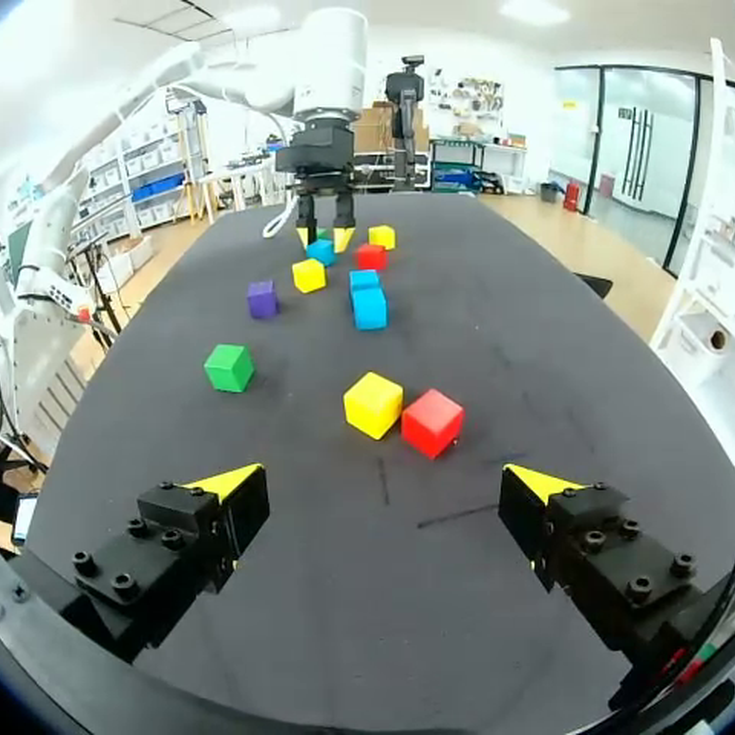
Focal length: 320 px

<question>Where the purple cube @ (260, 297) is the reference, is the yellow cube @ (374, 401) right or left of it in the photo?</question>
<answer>Right</answer>
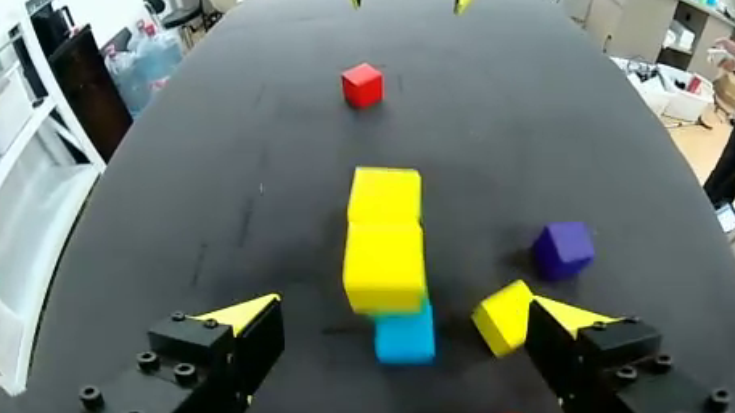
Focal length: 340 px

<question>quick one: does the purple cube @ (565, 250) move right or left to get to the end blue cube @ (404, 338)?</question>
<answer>Left</answer>
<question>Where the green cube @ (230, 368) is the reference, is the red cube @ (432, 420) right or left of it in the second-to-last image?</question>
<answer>Right</answer>
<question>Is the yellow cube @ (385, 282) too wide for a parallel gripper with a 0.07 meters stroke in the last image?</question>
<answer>No</answer>
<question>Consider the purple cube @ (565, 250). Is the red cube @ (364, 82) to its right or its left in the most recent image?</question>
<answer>Left</answer>
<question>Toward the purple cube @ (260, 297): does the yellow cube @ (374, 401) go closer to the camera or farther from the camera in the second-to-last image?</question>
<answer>Farther</answer>
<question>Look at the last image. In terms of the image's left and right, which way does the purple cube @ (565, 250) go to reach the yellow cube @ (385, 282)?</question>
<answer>Left</answer>
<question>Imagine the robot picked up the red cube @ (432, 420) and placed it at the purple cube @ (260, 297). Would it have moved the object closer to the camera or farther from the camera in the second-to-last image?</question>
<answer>Farther</answer>
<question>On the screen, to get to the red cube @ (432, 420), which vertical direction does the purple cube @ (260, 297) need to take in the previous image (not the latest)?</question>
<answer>Down</answer>
